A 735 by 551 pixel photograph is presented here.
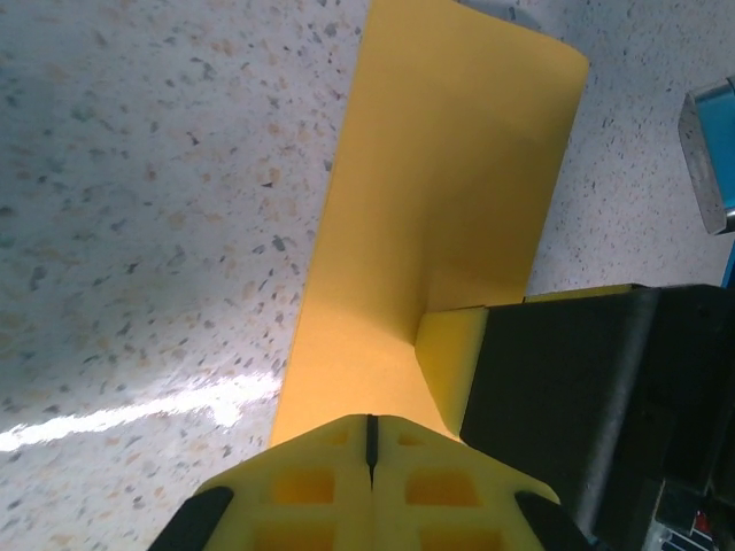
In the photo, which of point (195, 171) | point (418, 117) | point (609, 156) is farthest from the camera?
point (609, 156)

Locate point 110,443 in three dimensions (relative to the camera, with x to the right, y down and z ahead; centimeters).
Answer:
(-6.1, 4.0, 10.5)

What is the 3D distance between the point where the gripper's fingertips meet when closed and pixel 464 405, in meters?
0.03

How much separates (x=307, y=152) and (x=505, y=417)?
0.283 ft

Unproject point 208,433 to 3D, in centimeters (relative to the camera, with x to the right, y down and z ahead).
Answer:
(-4.4, 4.3, 12.2)

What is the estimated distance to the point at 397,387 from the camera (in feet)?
0.53

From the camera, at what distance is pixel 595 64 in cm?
21.1

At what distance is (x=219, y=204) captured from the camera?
0.11 m

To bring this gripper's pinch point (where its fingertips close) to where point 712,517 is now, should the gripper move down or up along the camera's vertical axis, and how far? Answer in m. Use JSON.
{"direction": "down", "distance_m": 0.027}

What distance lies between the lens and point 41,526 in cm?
10.0

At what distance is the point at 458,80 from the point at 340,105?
0.150ft

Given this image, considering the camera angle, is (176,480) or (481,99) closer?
(176,480)

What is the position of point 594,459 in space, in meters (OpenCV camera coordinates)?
(0.051, 0.042, 0.100)

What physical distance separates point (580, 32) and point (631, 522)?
0.19m

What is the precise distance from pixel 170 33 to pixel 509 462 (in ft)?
0.41

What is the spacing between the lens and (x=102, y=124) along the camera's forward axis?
0.294 feet

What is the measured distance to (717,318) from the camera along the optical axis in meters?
0.09

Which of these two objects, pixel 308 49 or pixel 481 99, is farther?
pixel 481 99

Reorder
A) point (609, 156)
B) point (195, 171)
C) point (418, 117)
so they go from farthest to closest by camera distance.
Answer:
point (609, 156) → point (418, 117) → point (195, 171)

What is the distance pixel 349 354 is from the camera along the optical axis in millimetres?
147

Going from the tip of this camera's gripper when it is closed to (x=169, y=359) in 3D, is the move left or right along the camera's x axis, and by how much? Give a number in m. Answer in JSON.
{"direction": "left", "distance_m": 0.050}

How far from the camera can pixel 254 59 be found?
0.11m

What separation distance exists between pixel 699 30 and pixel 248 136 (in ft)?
1.07

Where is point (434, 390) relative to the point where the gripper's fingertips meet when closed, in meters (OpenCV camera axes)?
(0.018, 0.000, 0.038)

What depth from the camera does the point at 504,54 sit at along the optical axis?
152 millimetres

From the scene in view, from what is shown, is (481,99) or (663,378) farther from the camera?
(481,99)

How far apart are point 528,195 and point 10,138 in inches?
6.15
